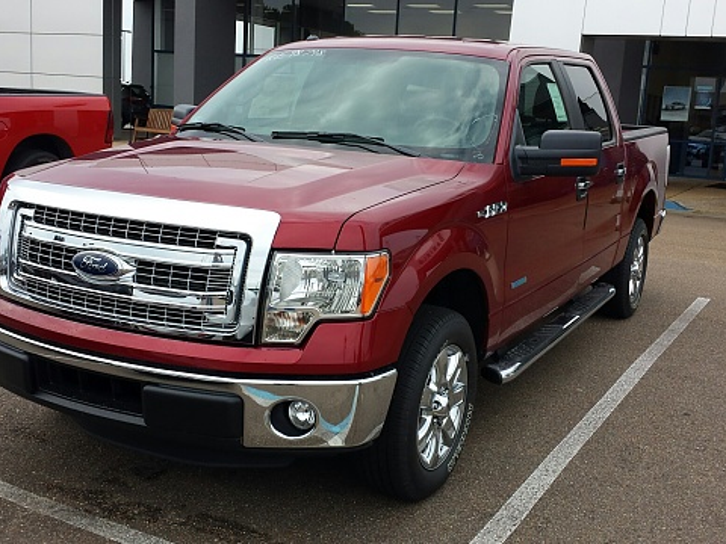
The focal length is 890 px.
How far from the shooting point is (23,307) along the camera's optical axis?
341 cm

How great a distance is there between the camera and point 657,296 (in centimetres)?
789

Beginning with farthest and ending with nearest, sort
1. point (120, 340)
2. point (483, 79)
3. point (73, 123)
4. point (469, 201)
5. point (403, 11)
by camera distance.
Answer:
point (403, 11) → point (73, 123) → point (483, 79) → point (469, 201) → point (120, 340)

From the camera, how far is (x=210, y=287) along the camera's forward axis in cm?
302

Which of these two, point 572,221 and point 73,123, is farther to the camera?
point 73,123

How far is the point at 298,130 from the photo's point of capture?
4.39 m

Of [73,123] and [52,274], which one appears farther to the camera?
[73,123]

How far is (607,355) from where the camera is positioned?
5979mm

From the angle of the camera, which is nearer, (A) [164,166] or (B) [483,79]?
(A) [164,166]

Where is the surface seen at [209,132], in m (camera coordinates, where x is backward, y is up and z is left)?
(-4.58, 0.72, 0.79)

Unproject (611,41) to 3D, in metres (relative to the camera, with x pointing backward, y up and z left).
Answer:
(-18.20, 4.69, -5.06)

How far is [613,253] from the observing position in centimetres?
610

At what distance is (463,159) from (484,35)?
1655 centimetres

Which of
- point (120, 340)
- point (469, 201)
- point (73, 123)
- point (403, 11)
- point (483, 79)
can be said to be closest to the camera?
point (120, 340)

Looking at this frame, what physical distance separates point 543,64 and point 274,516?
9.73 feet

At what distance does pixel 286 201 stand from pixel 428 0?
1813cm

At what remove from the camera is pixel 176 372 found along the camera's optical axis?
3.02m

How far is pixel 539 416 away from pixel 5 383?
8.84 ft

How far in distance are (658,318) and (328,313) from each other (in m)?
4.77

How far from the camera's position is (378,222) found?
3.12m

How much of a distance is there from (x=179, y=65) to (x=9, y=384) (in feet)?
56.3

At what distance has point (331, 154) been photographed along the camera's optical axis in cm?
402

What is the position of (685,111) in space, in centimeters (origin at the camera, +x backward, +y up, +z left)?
(-1984, 357, -715)
